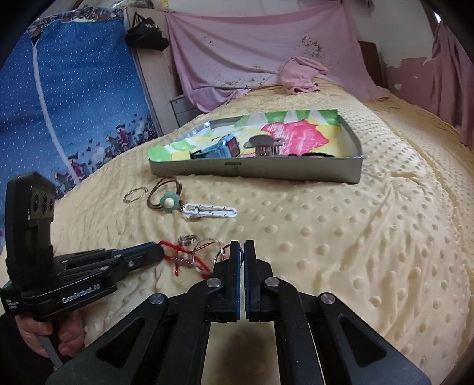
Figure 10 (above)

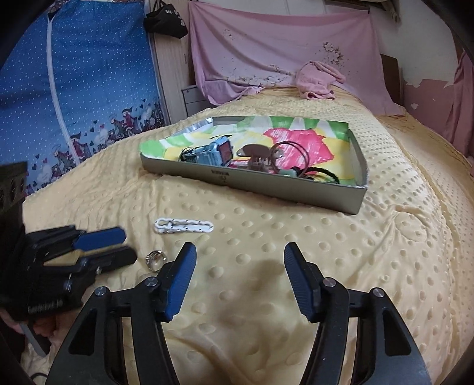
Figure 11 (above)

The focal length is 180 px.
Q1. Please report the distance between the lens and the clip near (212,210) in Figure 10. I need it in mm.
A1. 198

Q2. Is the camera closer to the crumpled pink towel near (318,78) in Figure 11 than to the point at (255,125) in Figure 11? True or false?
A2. false

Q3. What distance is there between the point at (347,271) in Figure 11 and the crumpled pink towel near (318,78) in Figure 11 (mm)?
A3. 1205

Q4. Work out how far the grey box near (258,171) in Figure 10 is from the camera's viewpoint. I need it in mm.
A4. 230

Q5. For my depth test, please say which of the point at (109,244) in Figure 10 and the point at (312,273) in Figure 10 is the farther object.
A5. point at (109,244) in Figure 10

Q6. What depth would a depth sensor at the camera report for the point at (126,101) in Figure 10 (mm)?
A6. 883

